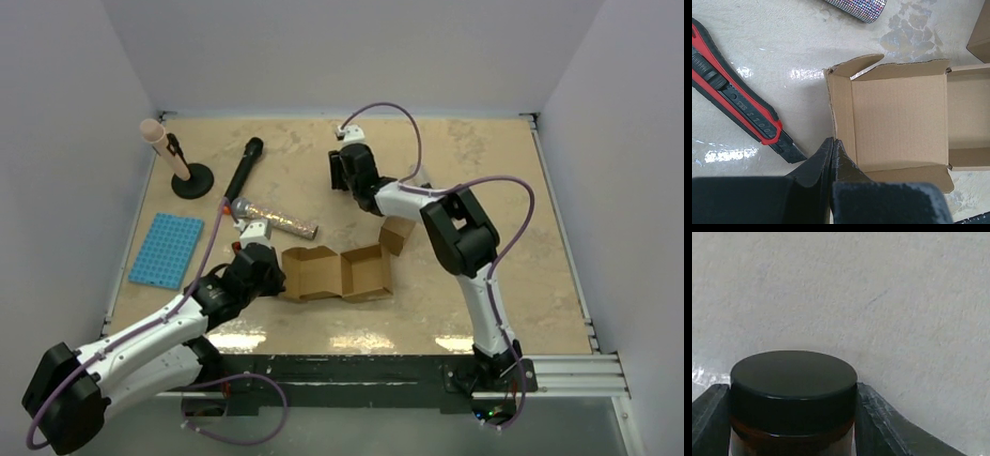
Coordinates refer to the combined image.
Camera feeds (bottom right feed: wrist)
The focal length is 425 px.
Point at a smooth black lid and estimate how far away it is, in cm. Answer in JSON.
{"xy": [792, 378], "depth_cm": 14.1}
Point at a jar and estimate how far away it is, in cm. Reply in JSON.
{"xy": [792, 451], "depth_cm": 13.0}
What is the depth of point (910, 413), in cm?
18.0
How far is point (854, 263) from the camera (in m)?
0.19
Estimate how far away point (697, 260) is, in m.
0.20
